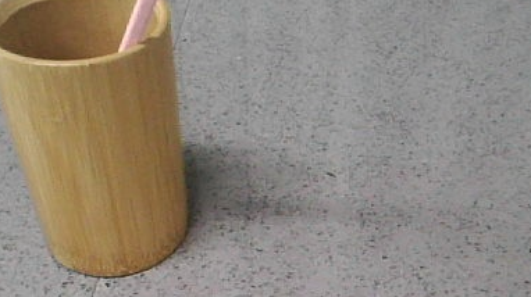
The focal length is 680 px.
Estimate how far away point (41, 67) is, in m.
0.28
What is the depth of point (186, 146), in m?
0.45
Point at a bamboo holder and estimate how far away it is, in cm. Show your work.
Position in the image: (88, 108)
Edge pixels: (17, 149), (175, 96)
Span in pixels = sqrt((175 - 17)**2 + (149 - 96)**2) = 167 px
Physical span ~ 7.6 cm
Depth = focal length * physical span / span in pixels = 680 * 7.6 / 167 = 30.9 cm
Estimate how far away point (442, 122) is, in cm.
47.2
